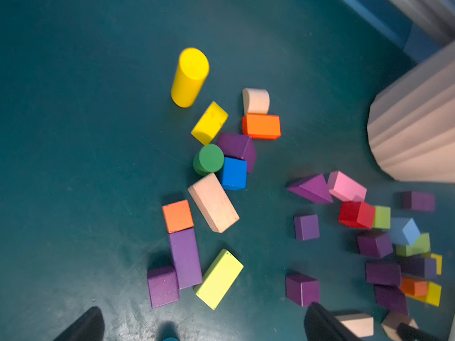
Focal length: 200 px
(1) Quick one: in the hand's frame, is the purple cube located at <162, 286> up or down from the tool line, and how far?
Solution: 0.084 meters down
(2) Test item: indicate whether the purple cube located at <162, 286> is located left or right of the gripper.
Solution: left
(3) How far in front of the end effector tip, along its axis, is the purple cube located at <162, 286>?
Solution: 0.084 meters
